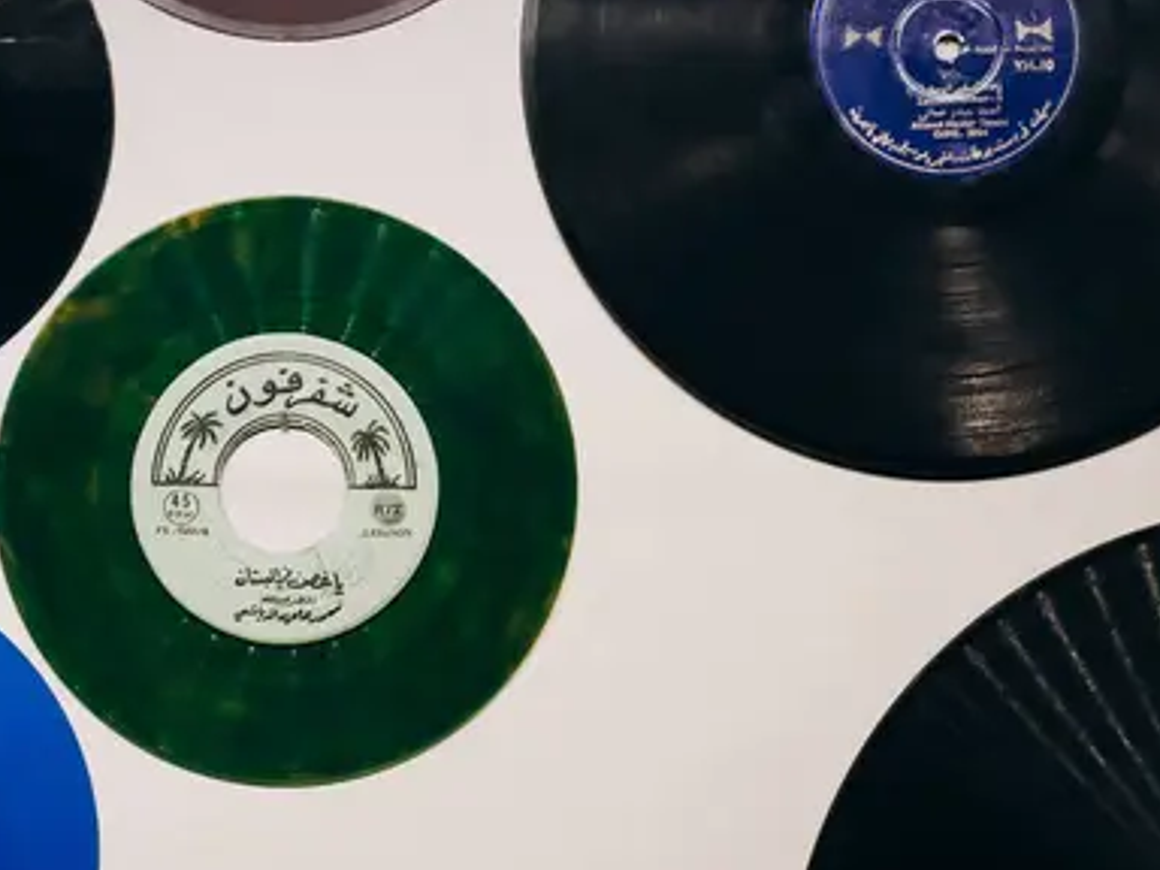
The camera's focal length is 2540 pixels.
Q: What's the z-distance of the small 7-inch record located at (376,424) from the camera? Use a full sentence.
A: From where the picture was taken, the small 7-inch record located at (376,424) is about 75.4 centimeters away.
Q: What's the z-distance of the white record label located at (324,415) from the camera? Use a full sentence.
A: From where the picture was taken, the white record label located at (324,415) is about 75.5 centimeters away.
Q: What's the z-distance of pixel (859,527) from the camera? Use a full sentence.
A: From where the picture was taken, pixel (859,527) is about 75.9 centimeters away.
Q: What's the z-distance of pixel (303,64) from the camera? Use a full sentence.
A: From where the picture was taken, pixel (303,64) is about 76.4 centimeters away.
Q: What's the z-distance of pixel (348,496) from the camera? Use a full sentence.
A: From where the picture was taken, pixel (348,496) is about 75.7 centimeters away.
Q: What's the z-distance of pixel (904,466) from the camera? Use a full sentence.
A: From where the picture was taken, pixel (904,466) is about 75.1 centimeters away.
